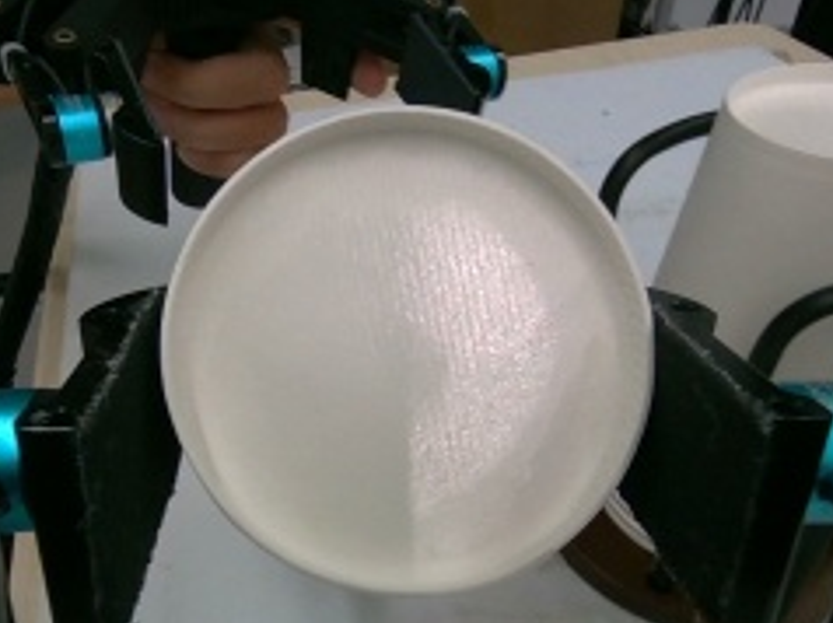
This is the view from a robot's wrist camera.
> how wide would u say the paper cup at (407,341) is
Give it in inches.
approximately 2.3in
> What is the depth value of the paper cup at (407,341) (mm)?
approximately 94mm
